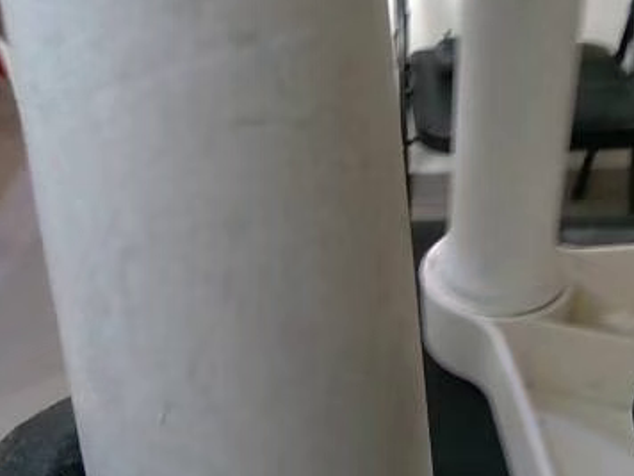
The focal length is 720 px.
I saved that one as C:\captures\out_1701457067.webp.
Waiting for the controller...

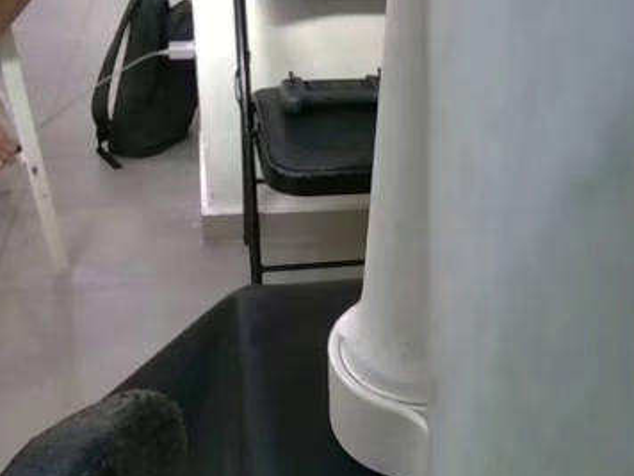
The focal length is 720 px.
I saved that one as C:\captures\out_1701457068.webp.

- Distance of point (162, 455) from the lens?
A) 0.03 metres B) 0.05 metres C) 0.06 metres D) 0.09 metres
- D) 0.09 metres
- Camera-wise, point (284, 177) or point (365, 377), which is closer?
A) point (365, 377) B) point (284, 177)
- A) point (365, 377)
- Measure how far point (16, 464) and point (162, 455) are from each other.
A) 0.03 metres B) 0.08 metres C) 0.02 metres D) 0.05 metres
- C) 0.02 metres
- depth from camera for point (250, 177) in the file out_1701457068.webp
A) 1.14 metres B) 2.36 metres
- A) 1.14 metres
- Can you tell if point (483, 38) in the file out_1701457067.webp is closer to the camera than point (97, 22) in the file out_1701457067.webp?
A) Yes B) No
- B) No
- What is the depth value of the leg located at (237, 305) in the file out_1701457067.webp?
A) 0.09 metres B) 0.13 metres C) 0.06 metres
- C) 0.06 metres
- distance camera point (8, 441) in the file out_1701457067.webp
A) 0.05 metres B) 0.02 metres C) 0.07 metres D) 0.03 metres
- C) 0.07 metres
